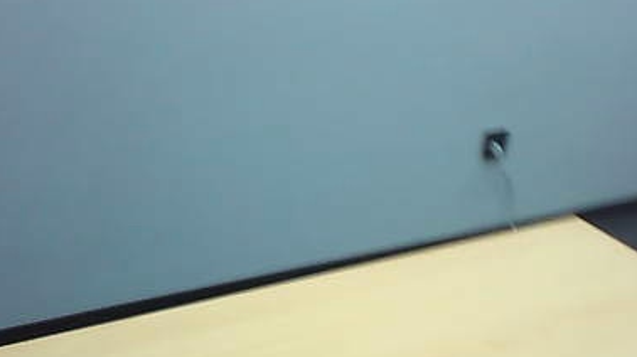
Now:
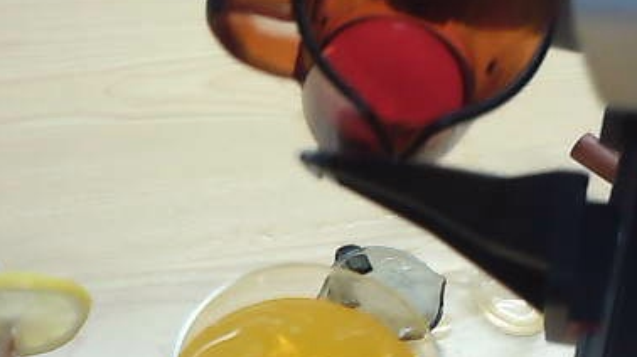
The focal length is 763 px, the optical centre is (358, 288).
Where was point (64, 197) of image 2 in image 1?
out of view
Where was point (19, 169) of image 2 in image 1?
out of view
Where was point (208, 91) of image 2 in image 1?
out of view
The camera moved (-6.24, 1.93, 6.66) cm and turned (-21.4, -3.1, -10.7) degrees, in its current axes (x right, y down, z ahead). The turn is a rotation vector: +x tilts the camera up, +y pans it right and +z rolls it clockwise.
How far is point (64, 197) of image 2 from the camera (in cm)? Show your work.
In image 1: out of view, so can't triangulate
Depth ≈ 45.1 cm
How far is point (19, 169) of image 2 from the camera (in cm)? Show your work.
In image 1: out of view, so can't triangulate
Depth ≈ 45.9 cm
